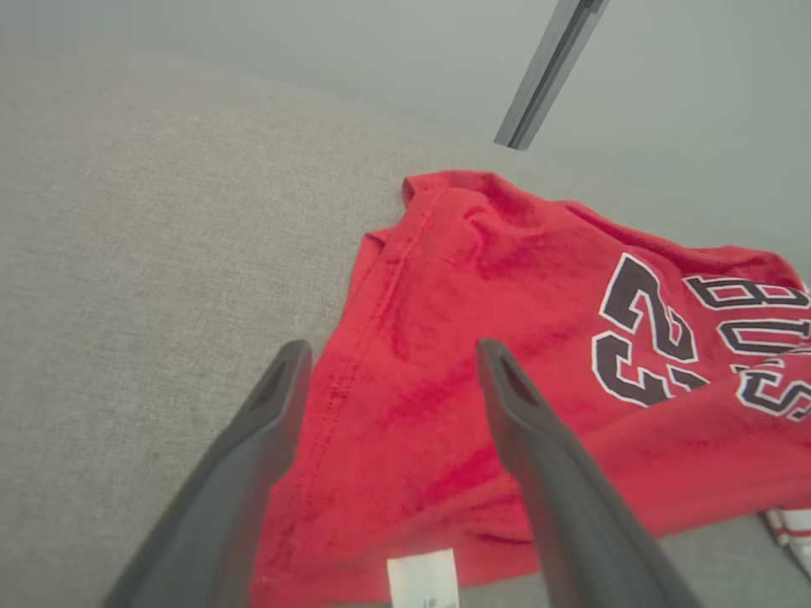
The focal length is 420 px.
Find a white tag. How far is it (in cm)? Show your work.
Location: (423, 578)
Endpoints: (389, 585), (457, 577)
Apparent size = √((457 − 389)² + (585 − 577)²) = 68 px
Real size ≈ 2.5 cm
Depth = focal length × real size ÷ apparent size = 420 × 2.5 ÷ 68 = 15.4 cm
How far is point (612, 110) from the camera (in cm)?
71.7
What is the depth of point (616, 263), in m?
0.250
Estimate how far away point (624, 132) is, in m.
0.743
